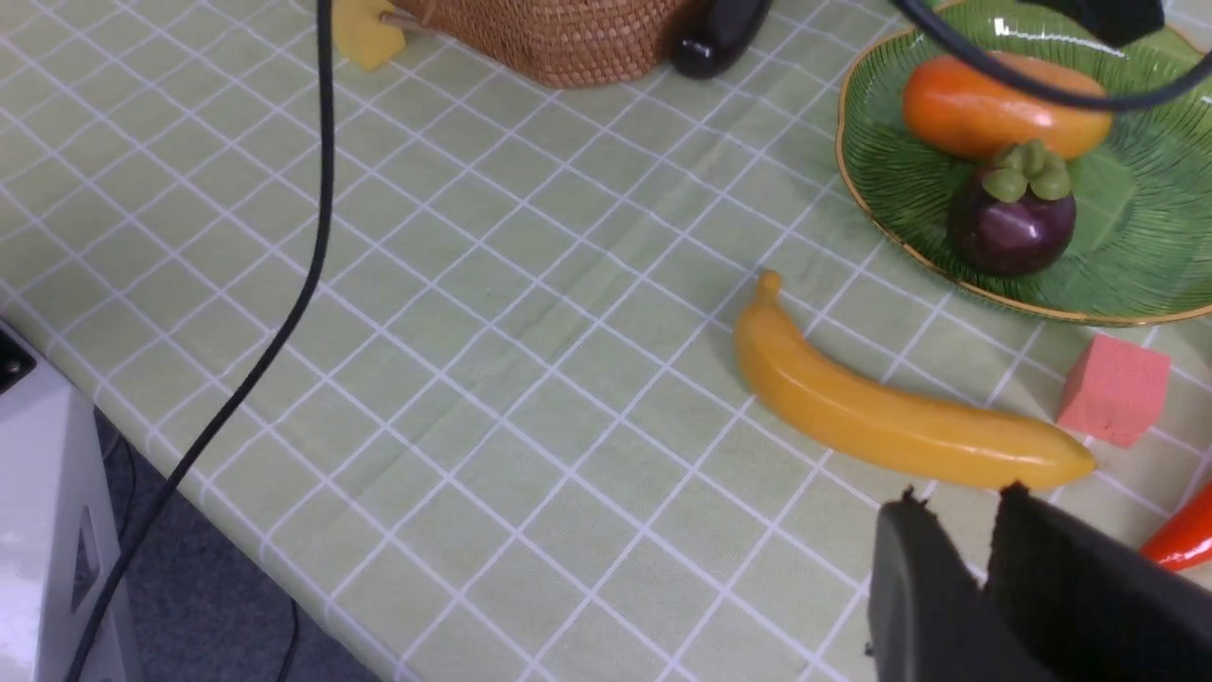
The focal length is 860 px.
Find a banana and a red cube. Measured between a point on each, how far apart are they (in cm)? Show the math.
Banana: pixel (923, 437), depth ~ 40.2 cm
Red cube: pixel (1113, 401), depth ~ 40.6 cm
Gap in the image plane ~ 9.1 cm
Depth gap = 40.6 - 40.2 = 0.4 cm
Distance = sqrt(gap in the image plane**2 + depth gap**2) = sqrt(9.1**2 + 0.4**2) = 9.1 cm
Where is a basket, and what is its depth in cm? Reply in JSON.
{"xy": [579, 44], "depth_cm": 54.3}
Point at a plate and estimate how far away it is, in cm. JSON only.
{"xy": [1130, 278], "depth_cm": 48.2}
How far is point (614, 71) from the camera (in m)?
0.57
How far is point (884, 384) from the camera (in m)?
0.45
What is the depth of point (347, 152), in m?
0.56
